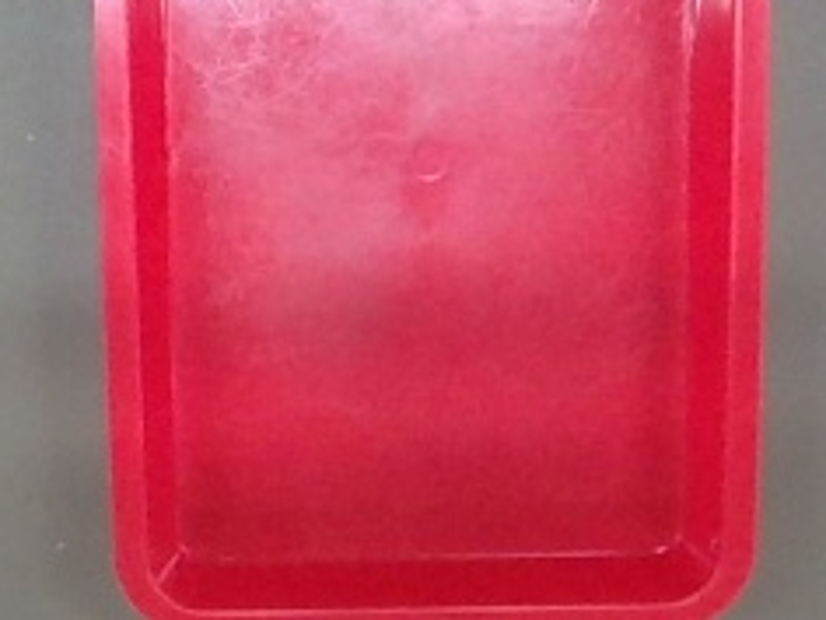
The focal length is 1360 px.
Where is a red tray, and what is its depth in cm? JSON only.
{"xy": [435, 57], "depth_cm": 55.9}
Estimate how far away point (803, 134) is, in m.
0.56
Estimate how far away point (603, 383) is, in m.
0.58
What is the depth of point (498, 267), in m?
0.57
